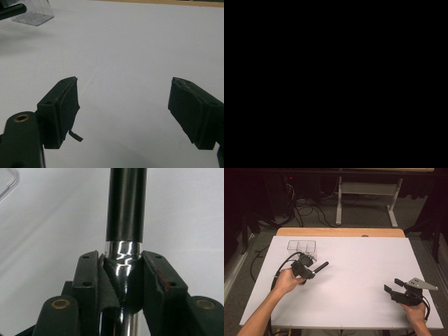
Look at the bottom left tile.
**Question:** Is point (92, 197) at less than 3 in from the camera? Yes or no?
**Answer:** No.

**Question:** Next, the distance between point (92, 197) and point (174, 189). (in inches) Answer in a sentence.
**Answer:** Between point (92, 197) and point (174, 189), the distance is 2.4 in.

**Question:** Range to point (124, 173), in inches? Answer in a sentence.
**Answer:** Looking through the camera, point (124, 173) is about 3.2 in away.

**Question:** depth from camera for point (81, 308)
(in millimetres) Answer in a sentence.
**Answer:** Point (81, 308) is at a depth of 73 mm.

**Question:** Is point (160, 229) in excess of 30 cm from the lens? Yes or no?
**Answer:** No.

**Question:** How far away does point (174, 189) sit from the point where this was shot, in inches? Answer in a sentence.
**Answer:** Point (174, 189) has a depth from the camera of 6.5 in.

